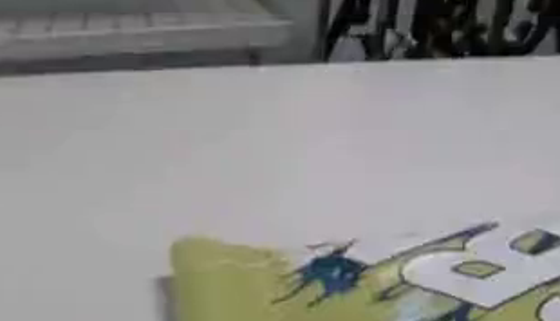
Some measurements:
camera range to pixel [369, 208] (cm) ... 34.4
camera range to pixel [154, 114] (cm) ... 46.5
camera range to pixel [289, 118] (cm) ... 47.3
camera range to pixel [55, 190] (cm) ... 34.1
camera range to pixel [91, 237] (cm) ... 29.6
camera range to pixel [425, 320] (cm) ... 24.9
